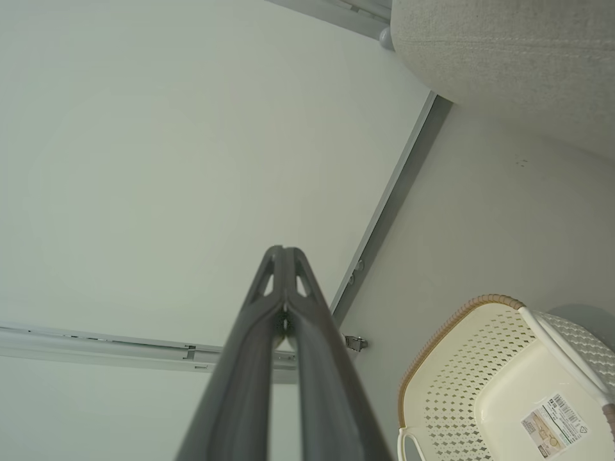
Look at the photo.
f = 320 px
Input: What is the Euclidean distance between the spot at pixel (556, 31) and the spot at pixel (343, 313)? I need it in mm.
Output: 975 millimetres
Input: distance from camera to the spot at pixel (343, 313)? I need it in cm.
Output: 108.9 centimetres
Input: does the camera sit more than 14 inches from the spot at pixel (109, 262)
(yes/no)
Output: yes
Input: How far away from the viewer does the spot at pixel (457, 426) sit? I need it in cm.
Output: 51.9 centimetres
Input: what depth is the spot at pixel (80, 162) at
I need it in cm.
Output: 66.3 centimetres
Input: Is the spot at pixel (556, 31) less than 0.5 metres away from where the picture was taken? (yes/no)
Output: yes
